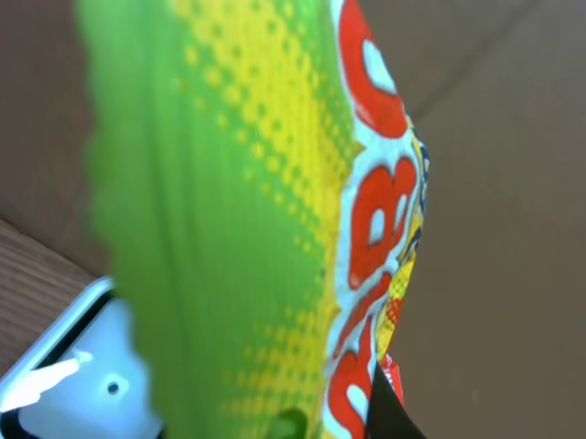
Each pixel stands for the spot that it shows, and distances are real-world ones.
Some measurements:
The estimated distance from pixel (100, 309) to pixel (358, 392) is 0.19 metres.
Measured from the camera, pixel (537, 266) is 0.25 metres away.
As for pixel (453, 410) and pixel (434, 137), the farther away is pixel (453, 410).
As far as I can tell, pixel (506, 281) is 0.26 metres from the camera.
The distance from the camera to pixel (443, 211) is 0.24 metres.
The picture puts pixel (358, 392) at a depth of 0.07 metres.
